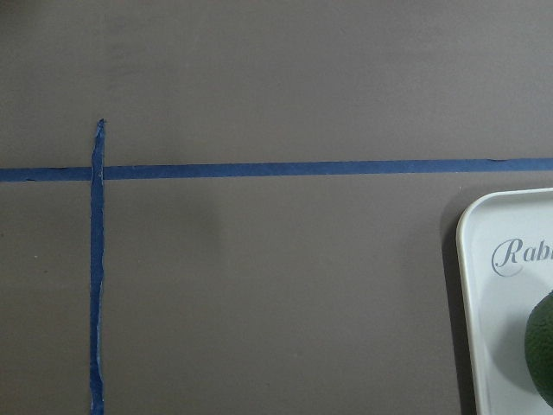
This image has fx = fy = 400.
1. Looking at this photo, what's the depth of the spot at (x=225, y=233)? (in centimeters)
Roughly 29.8 cm from the viewpoint.
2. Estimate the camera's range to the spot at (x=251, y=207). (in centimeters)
Roughly 30.1 cm.
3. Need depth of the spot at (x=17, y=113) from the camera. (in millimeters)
I'd estimate 297 mm.
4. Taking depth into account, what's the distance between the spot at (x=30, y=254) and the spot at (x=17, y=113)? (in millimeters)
Looks like 105 mm.
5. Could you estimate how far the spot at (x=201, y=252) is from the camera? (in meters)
Looks like 0.296 m.
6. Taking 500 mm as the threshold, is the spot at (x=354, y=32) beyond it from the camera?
No
